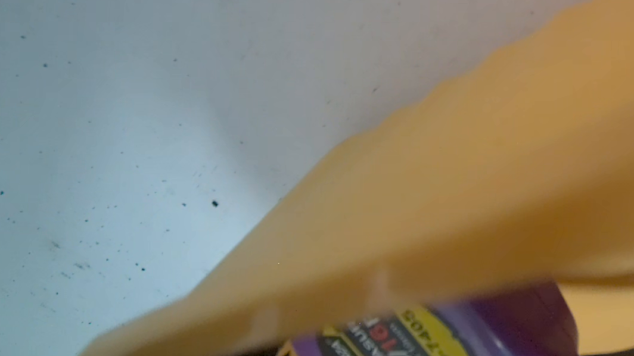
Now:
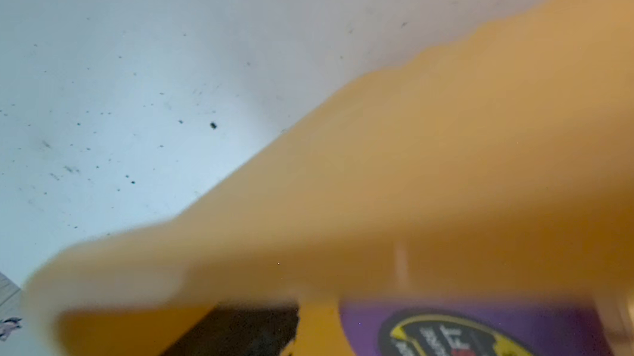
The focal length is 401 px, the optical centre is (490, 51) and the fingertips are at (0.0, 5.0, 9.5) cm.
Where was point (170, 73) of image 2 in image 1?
[169, 161]
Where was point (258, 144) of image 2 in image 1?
[259, 214]
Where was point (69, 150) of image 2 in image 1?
[78, 247]
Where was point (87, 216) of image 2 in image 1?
[100, 310]
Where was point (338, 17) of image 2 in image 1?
[316, 92]
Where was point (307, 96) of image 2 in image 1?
[298, 164]
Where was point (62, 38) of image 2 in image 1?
[67, 142]
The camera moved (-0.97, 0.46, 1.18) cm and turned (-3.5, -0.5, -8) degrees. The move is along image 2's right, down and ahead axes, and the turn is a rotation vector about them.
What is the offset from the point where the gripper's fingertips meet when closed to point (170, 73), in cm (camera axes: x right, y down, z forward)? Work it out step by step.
Same point in image 1: (169, 161)
Lens distortion: small, but non-square pixels can throw off triangulation
Depth ≈ 13.3 cm
Right of the camera = (x − centre x) × depth ÷ focal length = (170 − 490) × 13.3 ÷ 401 = -10.6 cm
Down from the camera = (y − centre y) × depth ÷ focal length = (73 − 51) × 13.3 ÷ 401 = 0.7 cm
From the fingertips = (right, down, depth) − fingertips = (-10.6, 0.7, 13.3) − (0.0, 5.0, 9.5) = (-10.6, -4.3, 3.8) cm
If I closed now, would that point be between the fingertips? no
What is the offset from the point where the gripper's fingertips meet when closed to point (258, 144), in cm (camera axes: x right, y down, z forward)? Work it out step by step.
Same point in image 1: (259, 214)
Lens distortion: small, but non-square pixels can throw off triangulation
Depth ≈ 13.7 cm
Right of the camera ≈ -7.9 cm
Down from the camera ≈ 3.0 cm
From the fingertips = (right, down, depth) − fingertips = (-7.9, 3.0, 13.7) − (0.0, 5.0, 9.5) = (-7.9, -2.0, 4.2) cm
If I closed now, would that point be between the fingertips? no
